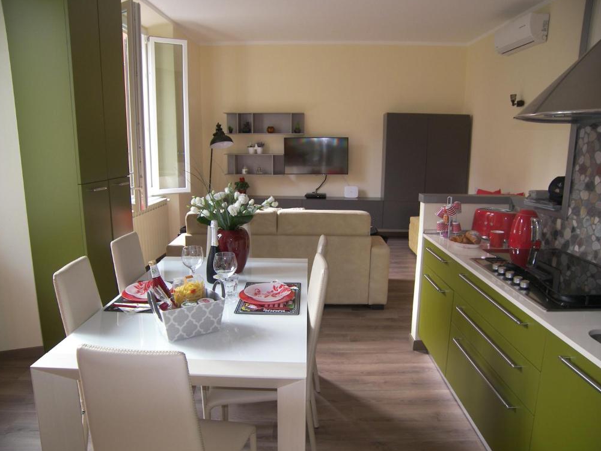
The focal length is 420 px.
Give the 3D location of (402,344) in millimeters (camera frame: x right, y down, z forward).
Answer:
(737, 859, 3050)

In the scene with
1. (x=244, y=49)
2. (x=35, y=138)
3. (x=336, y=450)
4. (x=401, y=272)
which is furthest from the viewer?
(x=244, y=49)

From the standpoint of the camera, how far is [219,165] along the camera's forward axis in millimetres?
6673

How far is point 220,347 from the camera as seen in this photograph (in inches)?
55.3

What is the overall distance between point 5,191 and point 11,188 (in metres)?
0.04

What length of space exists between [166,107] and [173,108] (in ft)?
0.24

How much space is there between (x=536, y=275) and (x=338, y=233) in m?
1.84

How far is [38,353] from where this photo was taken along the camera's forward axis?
9.26 ft

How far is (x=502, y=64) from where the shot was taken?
206 inches

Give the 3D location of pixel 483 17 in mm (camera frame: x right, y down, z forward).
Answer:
(2162, -2453, 4975)

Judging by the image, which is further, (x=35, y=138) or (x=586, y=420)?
(x=35, y=138)

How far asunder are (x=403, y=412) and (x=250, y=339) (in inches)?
48.7

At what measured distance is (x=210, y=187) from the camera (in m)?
6.47

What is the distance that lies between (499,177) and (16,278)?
203 inches

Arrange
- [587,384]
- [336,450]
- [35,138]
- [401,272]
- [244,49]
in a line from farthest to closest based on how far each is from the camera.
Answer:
[244,49], [401,272], [35,138], [336,450], [587,384]

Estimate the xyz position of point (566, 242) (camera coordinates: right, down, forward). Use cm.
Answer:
(142, 9, 225)

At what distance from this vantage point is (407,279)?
178 inches

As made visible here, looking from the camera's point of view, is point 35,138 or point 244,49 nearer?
point 35,138

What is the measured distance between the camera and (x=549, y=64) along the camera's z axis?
14.1ft

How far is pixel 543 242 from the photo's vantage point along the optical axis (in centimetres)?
247

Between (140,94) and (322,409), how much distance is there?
9.16 feet

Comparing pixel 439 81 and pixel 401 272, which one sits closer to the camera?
pixel 401 272

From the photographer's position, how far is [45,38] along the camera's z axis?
2.45 meters
